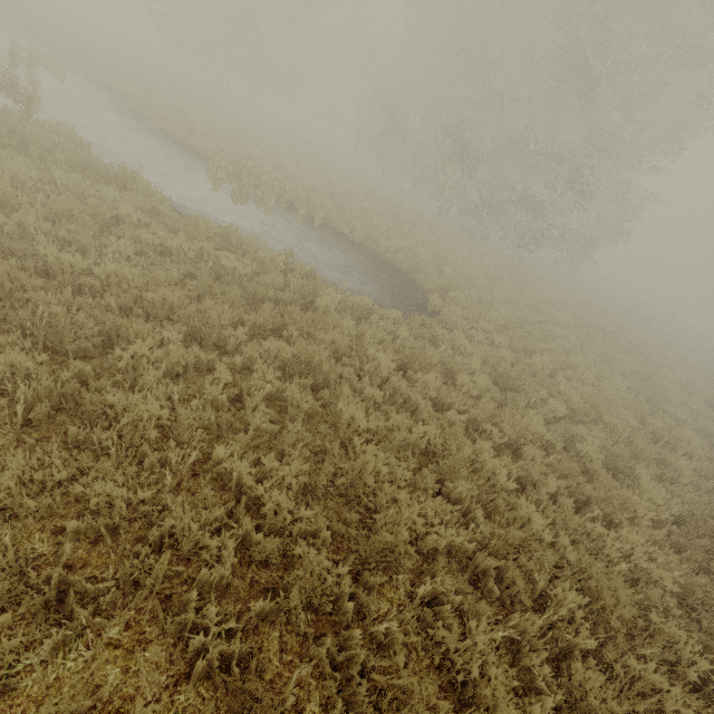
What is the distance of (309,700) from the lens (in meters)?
2.87

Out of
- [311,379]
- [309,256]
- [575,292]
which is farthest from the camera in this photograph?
[575,292]

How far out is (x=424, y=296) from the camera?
12.0 meters

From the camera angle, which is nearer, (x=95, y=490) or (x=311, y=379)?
(x=95, y=490)

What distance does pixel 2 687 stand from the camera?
2.26 metres

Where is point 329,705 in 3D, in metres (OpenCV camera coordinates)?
(-0.22, 2.82, 2.89)

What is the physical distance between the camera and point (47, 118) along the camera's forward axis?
10758 mm

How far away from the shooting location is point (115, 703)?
2.45m

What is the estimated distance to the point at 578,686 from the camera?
3652 millimetres

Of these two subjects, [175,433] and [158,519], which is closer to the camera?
[158,519]

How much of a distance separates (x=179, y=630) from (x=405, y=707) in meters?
1.90

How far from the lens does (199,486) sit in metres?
3.79

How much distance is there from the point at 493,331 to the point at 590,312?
42.6 feet

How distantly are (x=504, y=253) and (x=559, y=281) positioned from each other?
5083 millimetres

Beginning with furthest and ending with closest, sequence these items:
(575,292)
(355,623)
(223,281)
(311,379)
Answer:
(575,292) > (223,281) > (311,379) > (355,623)

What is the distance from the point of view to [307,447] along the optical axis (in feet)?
16.0

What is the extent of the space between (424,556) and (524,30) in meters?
26.2

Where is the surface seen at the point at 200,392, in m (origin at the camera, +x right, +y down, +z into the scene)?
(-2.05, 0.46, 4.67)

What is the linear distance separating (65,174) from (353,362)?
7.15 m

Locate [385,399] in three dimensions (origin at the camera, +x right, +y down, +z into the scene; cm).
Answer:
(50, 75, 624)

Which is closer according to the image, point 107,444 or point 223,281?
point 107,444
